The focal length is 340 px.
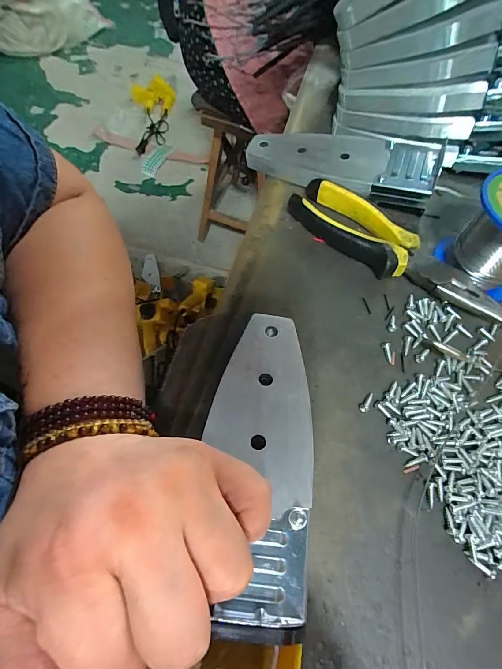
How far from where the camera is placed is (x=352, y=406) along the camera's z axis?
212 millimetres

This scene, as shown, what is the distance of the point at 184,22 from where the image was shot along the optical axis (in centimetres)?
73.0

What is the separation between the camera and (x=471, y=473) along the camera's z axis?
189 mm

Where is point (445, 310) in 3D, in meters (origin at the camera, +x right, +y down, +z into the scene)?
(0.144, -0.016, 0.249)

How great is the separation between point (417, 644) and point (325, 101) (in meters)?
0.451

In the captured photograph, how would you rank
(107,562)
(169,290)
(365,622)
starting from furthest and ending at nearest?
(169,290), (365,622), (107,562)

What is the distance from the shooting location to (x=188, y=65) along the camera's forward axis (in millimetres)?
805

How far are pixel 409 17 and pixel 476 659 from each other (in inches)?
15.98

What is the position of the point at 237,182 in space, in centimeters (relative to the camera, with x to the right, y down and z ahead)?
(-4.6, -56.7, 138.6)

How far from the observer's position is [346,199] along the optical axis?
11.21 inches

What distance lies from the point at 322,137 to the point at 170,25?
68.6 cm

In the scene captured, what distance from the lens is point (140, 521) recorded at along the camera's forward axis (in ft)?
0.364

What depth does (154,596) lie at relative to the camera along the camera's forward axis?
0.100 m

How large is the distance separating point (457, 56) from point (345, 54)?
0.085 meters

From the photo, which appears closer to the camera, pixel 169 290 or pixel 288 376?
pixel 288 376

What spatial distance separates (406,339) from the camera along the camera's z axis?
0.771ft

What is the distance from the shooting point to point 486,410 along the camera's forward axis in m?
0.210

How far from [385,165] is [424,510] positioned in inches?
10.39

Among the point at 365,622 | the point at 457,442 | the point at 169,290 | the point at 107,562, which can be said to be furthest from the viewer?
the point at 169,290

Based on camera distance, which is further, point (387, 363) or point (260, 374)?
point (387, 363)

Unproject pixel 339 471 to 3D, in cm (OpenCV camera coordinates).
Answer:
(5.2, 8.1, 19.1)

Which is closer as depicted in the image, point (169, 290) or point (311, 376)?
point (311, 376)

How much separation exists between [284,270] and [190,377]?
0.353 feet
